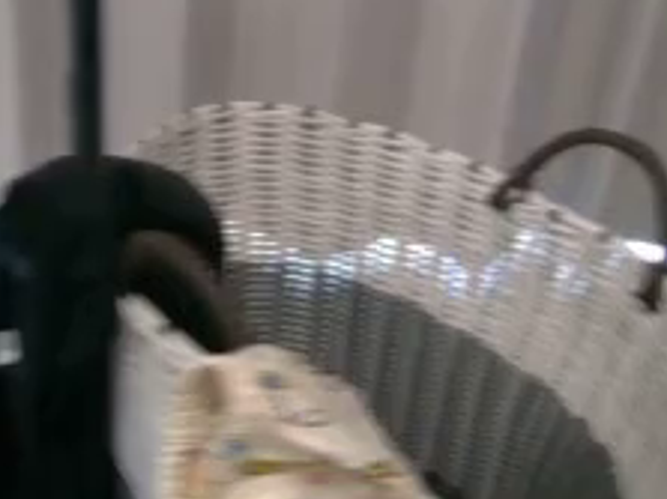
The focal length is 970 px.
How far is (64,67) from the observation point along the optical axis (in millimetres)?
1056

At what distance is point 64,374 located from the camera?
1.665ft

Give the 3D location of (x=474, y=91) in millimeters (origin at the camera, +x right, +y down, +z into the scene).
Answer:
(162, -188, 1146)

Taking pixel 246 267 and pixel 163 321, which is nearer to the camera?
pixel 163 321

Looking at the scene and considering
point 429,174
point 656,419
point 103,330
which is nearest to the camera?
point 103,330

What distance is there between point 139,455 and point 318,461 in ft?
0.57

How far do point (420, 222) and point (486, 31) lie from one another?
425mm

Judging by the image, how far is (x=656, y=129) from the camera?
1267 millimetres

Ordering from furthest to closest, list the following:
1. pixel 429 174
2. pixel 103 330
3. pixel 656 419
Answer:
pixel 429 174, pixel 656 419, pixel 103 330

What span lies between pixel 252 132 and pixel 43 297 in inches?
12.55

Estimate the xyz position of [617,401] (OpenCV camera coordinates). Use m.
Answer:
(0.189, 0.102, 0.670)

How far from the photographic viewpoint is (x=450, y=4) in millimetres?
1082

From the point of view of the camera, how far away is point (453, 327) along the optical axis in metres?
0.78

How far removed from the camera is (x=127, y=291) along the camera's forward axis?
19.67 inches

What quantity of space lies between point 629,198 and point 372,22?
46.3 cm

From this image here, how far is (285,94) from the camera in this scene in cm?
111.8

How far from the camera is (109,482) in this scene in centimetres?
57.3

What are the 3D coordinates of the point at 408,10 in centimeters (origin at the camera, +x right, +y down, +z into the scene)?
(8.1, -26.7, 107.5)

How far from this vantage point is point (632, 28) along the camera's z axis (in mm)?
1169

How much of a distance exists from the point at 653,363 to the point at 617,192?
0.71 metres

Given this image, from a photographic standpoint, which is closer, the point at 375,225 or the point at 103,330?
the point at 103,330
